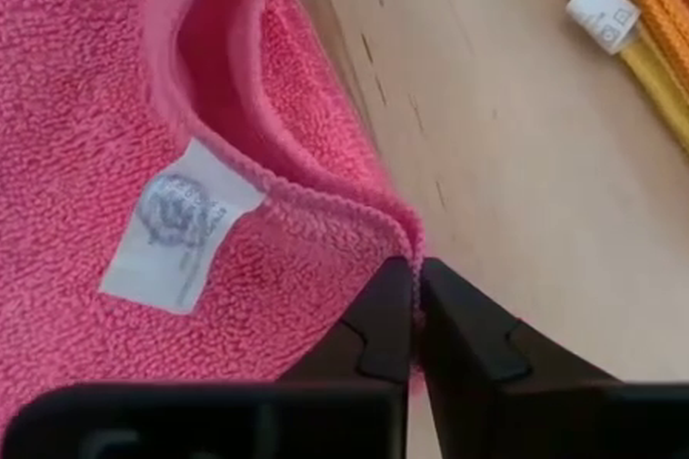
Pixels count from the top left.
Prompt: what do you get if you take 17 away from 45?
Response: taking 17 away from 45 leaves 28.

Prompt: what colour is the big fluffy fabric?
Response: pink

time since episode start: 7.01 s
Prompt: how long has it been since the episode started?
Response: 7.01 s

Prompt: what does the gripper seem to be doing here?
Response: gripping the edge of a cloth

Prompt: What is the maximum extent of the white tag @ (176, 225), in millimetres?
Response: At its longest, the white tag @ (176, 225) measures roughly 39mm.

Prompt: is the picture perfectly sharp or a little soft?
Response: a little soft

